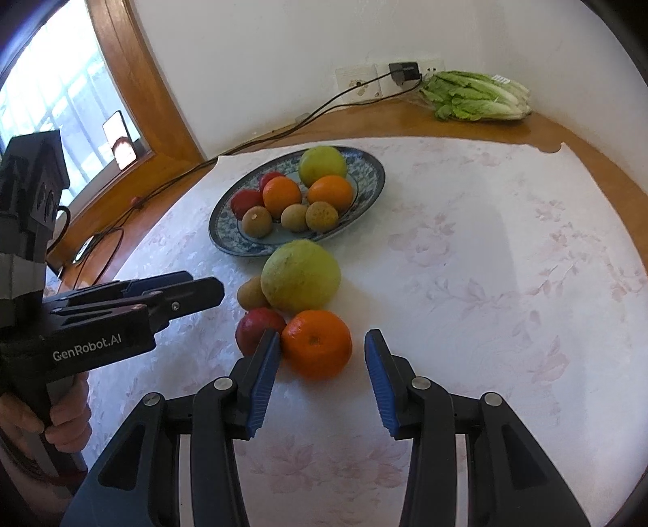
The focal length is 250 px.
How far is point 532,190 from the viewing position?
6.59 inches

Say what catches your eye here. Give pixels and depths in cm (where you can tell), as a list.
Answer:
- brown fruit (251, 293): 15.4 cm
- big green fruit (301, 275): 13.2 cm
- phone (120, 140)
- orange (317, 343): 11.1 cm
- red fruit (256, 327)
- black cable (278, 136)

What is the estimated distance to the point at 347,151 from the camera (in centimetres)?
25.3

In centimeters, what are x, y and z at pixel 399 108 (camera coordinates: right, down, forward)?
(14.3, -31.3, 38.5)

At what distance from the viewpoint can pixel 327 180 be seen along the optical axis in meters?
0.19

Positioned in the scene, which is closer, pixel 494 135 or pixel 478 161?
pixel 478 161

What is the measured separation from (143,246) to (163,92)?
0.34m

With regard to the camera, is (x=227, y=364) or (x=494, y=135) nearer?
(x=227, y=364)

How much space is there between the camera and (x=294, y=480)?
94 millimetres

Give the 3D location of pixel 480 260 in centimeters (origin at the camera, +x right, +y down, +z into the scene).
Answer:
(10.6, -0.9, 14.6)

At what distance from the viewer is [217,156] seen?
481 mm

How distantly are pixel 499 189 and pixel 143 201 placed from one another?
64.3cm

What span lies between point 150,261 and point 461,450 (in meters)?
0.35

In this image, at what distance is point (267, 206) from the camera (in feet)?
0.67

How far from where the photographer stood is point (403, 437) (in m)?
0.07

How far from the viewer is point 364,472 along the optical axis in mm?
91

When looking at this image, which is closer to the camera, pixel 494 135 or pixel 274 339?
pixel 274 339

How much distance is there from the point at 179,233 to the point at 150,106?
0.34 m
